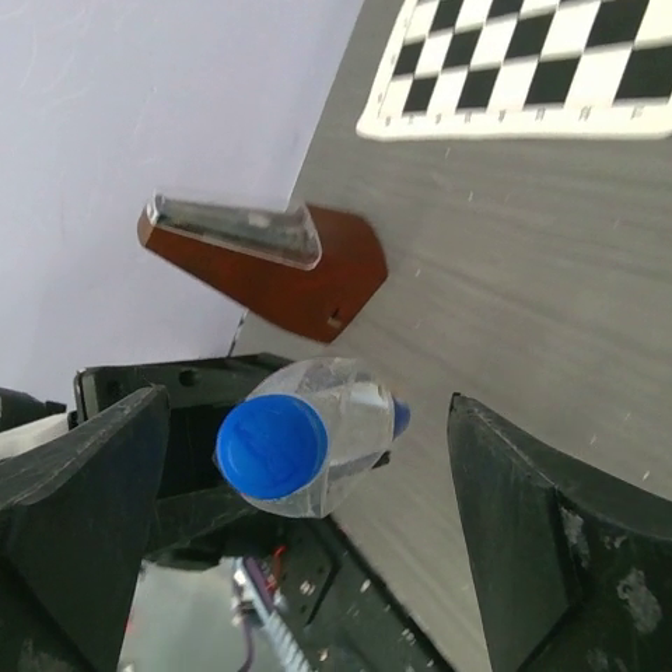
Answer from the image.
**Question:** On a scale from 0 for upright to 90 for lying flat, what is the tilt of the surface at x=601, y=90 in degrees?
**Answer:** ~90°

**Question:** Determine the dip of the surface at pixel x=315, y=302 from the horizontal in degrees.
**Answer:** ~85°

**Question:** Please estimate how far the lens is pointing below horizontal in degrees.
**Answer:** ~34°

